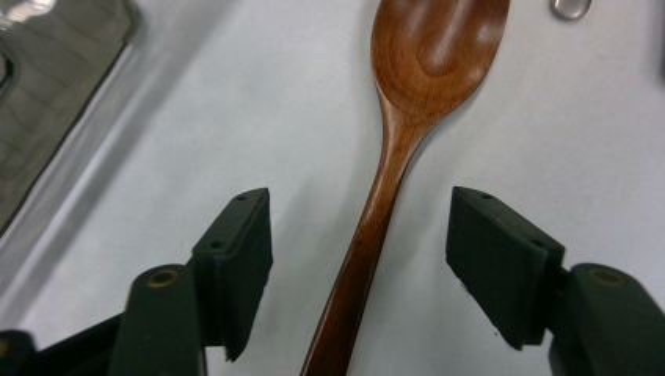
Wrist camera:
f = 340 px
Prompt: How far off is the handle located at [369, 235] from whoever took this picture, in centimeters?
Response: approx. 11.4 centimeters

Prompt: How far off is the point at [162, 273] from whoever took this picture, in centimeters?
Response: approx. 6.3 centimeters

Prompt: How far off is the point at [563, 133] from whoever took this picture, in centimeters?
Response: approx. 11.9 centimeters

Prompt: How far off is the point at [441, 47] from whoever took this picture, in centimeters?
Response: approx. 10.7 centimeters

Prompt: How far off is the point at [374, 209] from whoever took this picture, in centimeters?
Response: approx. 11.3 centimeters

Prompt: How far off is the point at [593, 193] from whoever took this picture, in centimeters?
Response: approx. 11.9 centimeters

